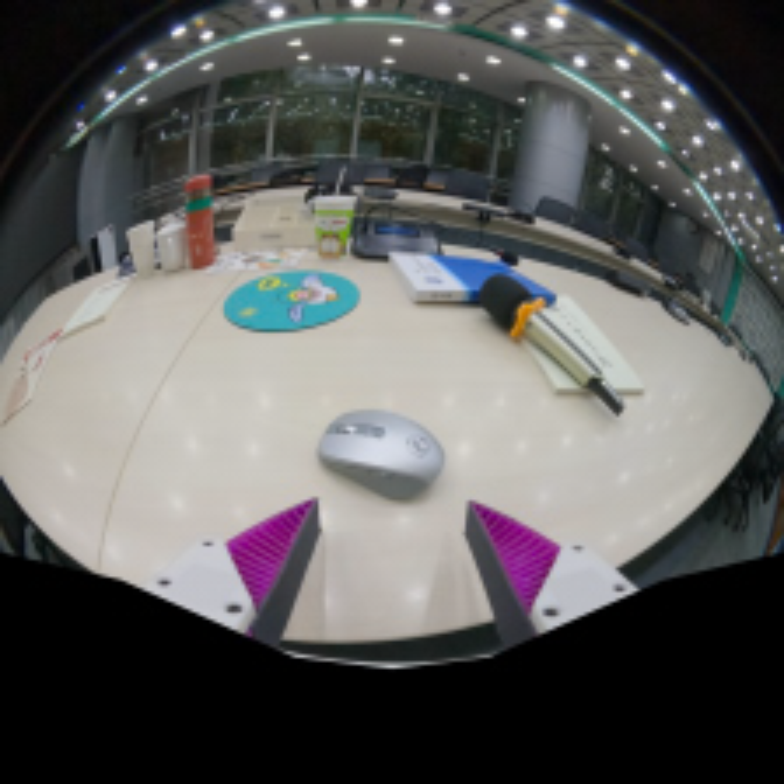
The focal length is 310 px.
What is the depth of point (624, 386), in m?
0.36
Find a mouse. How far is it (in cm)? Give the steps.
Pixel: (386, 453)
Edges: (367, 483), (400, 417)
Span in the image = √((400 − 367)² + (483 − 417)²) = 74 px
Physical span ≈ 5.7 cm
Distance from the camera = focal length × physical span / span in the image = 310 × 5.7 / 74 = 23.9 cm
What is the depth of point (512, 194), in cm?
328.6
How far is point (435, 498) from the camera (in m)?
0.23
